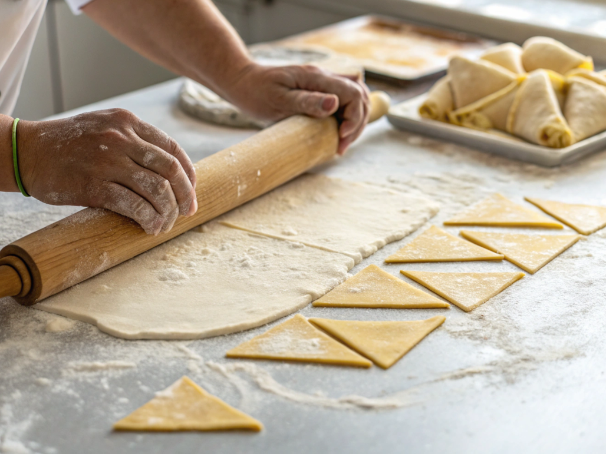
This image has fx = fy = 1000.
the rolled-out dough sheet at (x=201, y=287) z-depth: 82cm
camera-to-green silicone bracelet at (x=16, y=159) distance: 80cm
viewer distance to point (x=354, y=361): 73cm
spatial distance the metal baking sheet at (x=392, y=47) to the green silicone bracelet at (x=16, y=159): 77cm
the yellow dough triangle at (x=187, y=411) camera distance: 69cm
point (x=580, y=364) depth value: 74cm
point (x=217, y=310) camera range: 79cm
